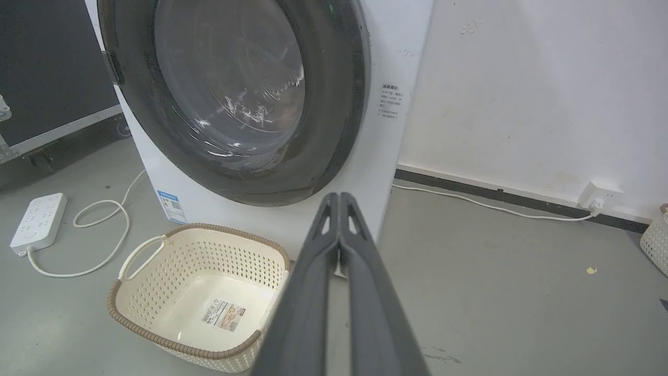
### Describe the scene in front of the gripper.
A white front-loading machine with a dark round door stands against a pale wall on a grey floor. A cream basket with a brown rim sits in front of it, and a white power strip with a cable lies on the floor to the left. Part of another woven item shows at the right edge.

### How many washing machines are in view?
One.

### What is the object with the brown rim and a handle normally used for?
It is a basket, normally used for holding or carrying laundry and other household items.

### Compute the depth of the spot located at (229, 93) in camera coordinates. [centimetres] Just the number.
48.0

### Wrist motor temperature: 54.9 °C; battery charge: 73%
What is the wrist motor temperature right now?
The wrist motor temperature is 54.9 °C.

